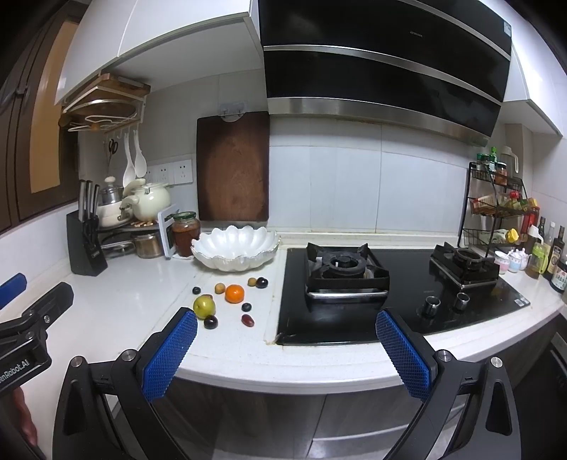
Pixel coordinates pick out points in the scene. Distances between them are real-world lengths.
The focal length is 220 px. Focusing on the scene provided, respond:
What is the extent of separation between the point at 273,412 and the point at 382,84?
88.2cm

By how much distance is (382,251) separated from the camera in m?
0.73

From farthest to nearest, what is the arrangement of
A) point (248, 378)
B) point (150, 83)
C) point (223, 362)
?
1. point (150, 83)
2. point (223, 362)
3. point (248, 378)

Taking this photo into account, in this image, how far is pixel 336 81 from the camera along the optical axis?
1.611 ft

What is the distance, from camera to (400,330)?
85mm

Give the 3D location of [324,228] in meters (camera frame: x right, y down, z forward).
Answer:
(0.140, -0.057, 0.804)

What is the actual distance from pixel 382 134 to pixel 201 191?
27.10 inches

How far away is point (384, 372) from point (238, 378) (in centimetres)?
23.2

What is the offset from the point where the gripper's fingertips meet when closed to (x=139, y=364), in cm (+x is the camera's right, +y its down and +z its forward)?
(-5.5, 0.8, -7.2)

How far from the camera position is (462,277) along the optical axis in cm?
47.2

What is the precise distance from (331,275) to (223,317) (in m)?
0.27

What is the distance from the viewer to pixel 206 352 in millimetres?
332

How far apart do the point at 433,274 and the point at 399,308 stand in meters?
0.24

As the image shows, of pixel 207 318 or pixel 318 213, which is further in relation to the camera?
pixel 318 213

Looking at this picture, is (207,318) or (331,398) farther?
(207,318)

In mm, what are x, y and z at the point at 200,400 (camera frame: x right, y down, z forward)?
(-180, 327, 345)

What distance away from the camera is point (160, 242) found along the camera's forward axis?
2.278 feet

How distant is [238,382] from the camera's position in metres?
0.29

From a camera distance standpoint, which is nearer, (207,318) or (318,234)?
(207,318)

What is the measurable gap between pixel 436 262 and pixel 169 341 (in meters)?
0.77

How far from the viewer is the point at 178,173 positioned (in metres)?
0.75

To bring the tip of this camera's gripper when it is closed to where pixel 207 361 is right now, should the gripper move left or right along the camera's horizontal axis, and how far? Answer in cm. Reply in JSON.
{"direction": "left", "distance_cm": 13.3}

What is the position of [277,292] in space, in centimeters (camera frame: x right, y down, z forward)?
(-2.1, 11.8, 51.9)

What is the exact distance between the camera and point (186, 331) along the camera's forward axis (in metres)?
0.09

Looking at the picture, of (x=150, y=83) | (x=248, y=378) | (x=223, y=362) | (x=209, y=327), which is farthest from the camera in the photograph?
(x=150, y=83)

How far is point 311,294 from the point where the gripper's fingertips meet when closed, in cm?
37.3

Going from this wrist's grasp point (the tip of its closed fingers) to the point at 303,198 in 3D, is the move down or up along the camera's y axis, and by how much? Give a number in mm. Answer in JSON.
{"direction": "up", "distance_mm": 197}
